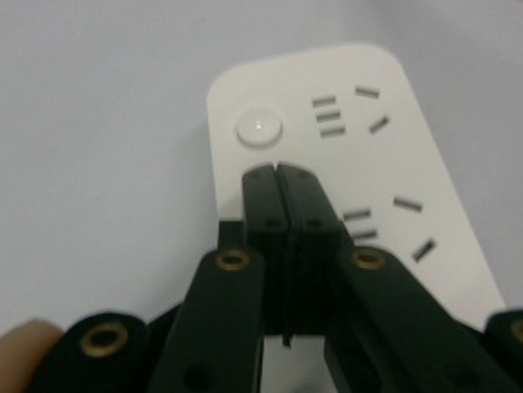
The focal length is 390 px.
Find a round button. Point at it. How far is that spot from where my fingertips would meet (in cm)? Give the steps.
Where the fingertips would meet: pixel (283, 224), depth: about 11.2 cm
Round button: pixel (259, 124), depth: about 13.2 cm
Forward = object depth - fingertip depth = 13.2 - 11.2 = 2.0 cm
Right of the fingertips: about -0.6 cm
Down from the fingertips: about -3.3 cm
Distance = sqrt(forward^2 + right^2 + down^2) = sqrt(2.0^2 + (-0.6)^2 + (-3.3)^2) = 3.9 cm
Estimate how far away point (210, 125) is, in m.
0.137
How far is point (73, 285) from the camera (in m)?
0.149
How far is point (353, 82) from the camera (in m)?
0.136
